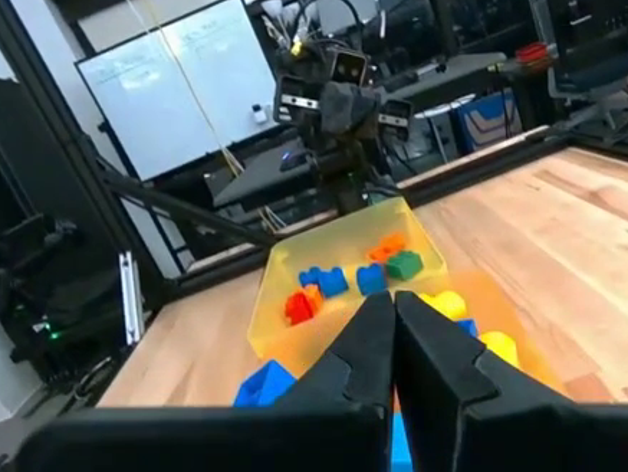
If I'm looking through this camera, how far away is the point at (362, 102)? Roughly 54cm
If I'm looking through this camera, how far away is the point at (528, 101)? Roughly 289cm
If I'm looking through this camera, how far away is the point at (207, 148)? Roughly 338cm
